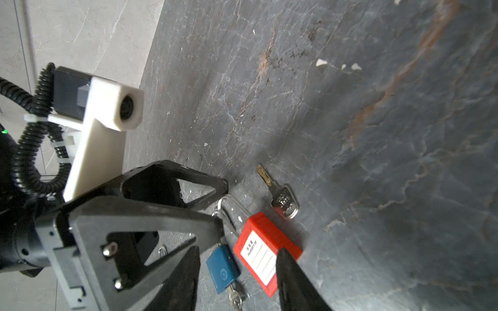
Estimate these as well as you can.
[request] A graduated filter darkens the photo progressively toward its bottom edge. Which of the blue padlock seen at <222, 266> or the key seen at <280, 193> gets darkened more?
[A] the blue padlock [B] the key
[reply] [A]
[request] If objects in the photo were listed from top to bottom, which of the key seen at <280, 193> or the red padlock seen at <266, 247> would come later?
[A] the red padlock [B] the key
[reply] [A]
